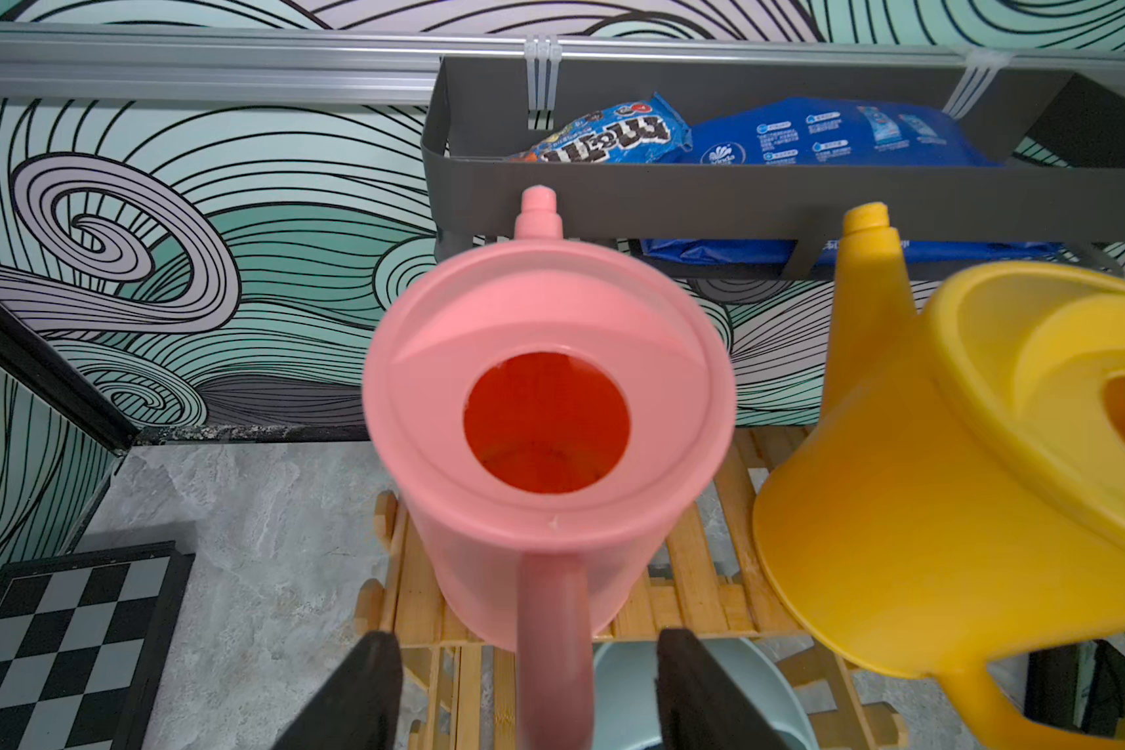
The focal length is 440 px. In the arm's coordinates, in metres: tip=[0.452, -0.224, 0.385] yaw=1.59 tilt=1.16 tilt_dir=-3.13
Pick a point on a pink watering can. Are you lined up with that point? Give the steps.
Pink watering can: at (506, 354)
Going straight down, the gripper lands at: (528, 650)
Gap right in the picture ≈ -0.006 m
Gap up in the picture ≈ 0.060 m
Picture right, in the arm's axes = (cos(yaw), sin(yaw)) = (cos(1.59), sin(1.59)) = (-0.019, 1.000)
Picture up, in the arm's axes = (-sin(yaw), cos(yaw)) = (-1.000, -0.019)
Move = gap right × picture right + gap up × picture up = -0.006 × (-0.019, 1.000) + 0.060 × (-1.000, -0.019) = (-0.060, -0.007) m
Goal = tip + move = (0.452, -0.224) + (-0.060, -0.007) = (0.392, -0.231) m
Length of the move = √((-0.060)² + (-0.007)²) = 0.060 m
Lined up (within 0.02 m)? 0.060 ≥ 0.02, so no
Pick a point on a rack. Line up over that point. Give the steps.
Rack: at (708, 602)
Going straight down, the gripper lands at: (528, 650)
Gap right in the picture ≈ 0.084 m
Gap up in the picture ≈ 0.039 m
Picture right, in the arm's axes = (cos(yaw), sin(yaw)) = (cos(1.59), sin(1.59)) = (-0.019, 1.000)
Picture up, in the arm's axes = (-sin(yaw), cos(yaw)) = (-1.000, -0.019)
Move = gap right × picture right + gap up × picture up = 0.084 × (-0.019, 1.000) + 0.039 × (-1.000, -0.019) = (-0.041, 0.083) m
Goal = tip + move = (0.452, -0.224) + (-0.041, 0.083) = (0.411, -0.141) m
Length of the move = √((-0.041)² + 0.083²) = 0.093 m
Lined up before the move (within 0.02 m)? 0.093 ≥ 0.02, so no
